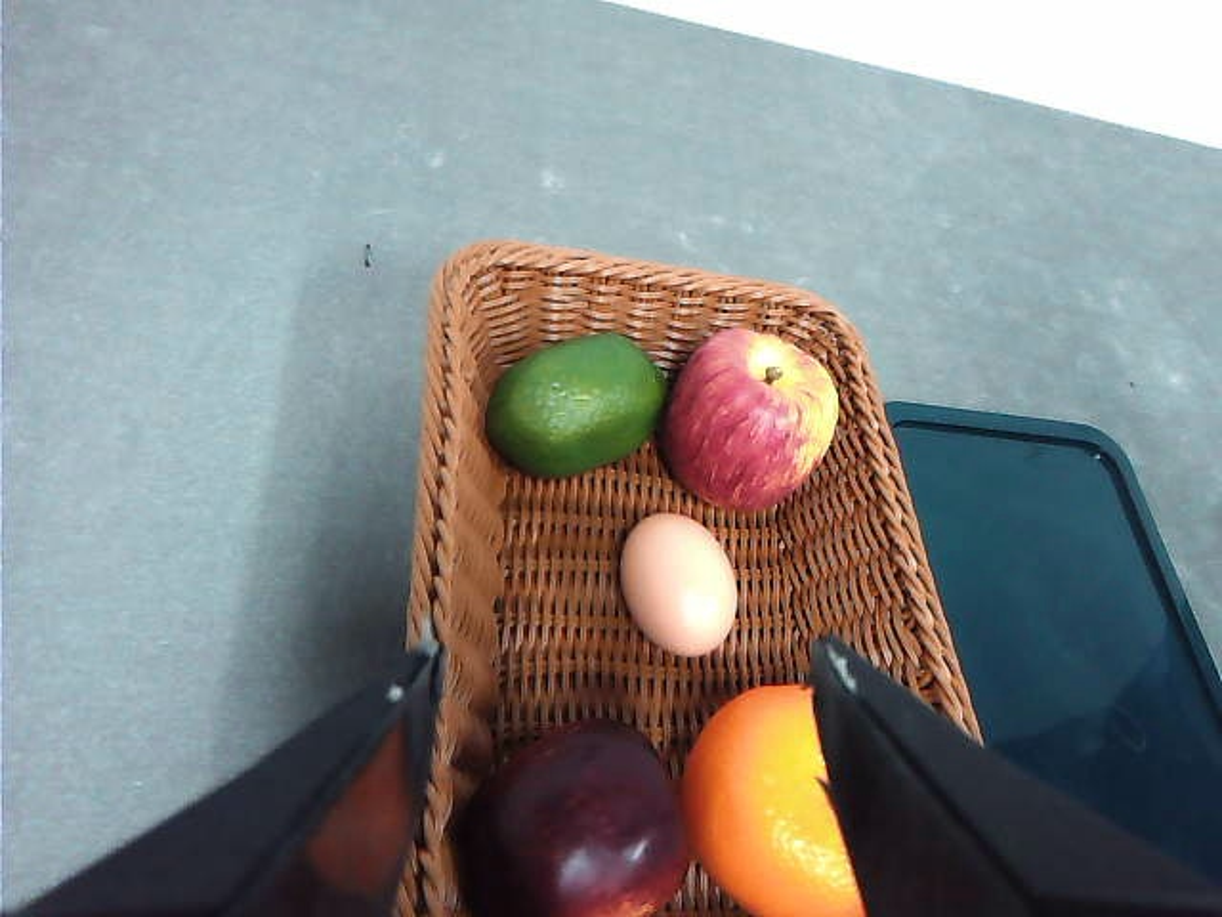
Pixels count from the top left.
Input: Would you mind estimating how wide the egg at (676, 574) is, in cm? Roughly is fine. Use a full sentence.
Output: The real width of the egg at (676, 574) is roughly 4 centimeters.
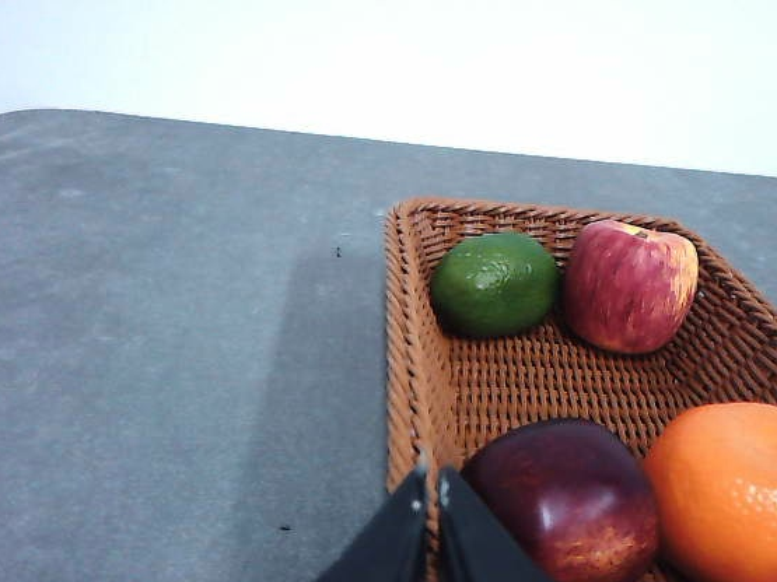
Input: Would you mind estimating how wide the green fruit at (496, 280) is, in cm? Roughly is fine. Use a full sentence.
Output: The real width of the green fruit at (496, 280) is roughly 7 centimeters.
